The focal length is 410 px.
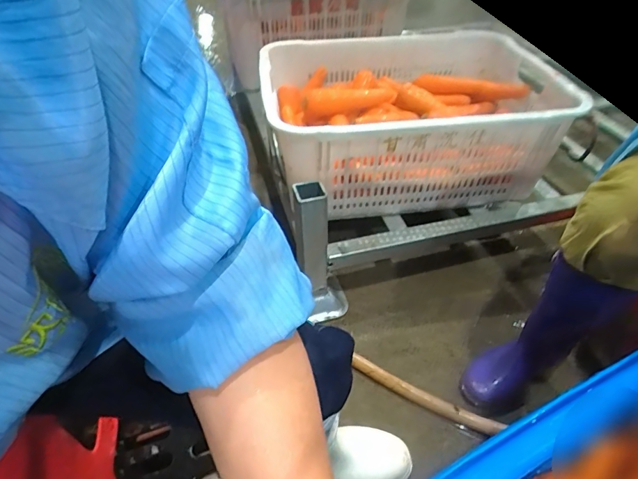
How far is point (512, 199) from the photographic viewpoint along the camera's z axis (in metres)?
0.916

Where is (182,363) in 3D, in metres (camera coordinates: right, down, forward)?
(-0.078, 0.070, 0.234)

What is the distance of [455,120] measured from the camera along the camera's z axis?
71.9 cm

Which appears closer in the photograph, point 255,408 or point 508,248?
point 255,408

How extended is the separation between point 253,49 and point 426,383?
3.101 ft

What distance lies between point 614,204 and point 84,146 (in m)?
0.526

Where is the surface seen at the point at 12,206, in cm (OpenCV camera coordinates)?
(-11.6, -1.3, 15.6)

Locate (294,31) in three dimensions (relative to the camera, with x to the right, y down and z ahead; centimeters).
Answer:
(-6.4, -55.7, 110.0)

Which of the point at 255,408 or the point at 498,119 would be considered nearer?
the point at 255,408

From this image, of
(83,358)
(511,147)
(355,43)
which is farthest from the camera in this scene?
(355,43)

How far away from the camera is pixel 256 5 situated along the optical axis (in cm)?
105.9

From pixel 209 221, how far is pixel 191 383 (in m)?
0.098

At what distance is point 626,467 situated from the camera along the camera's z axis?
32.7 centimetres

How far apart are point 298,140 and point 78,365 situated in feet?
1.545

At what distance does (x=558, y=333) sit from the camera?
684 mm

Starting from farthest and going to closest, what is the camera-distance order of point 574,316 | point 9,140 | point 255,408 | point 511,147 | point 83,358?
point 511,147, point 574,316, point 83,358, point 255,408, point 9,140

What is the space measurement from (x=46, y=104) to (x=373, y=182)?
2.259 feet

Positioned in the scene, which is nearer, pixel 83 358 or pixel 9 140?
pixel 9 140

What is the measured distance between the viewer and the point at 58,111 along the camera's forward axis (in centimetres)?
13.7

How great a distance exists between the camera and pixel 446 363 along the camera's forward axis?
2.587 ft

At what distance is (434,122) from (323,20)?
55.9 centimetres

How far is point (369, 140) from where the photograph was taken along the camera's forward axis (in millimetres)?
686

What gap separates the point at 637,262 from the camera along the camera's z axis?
470 mm
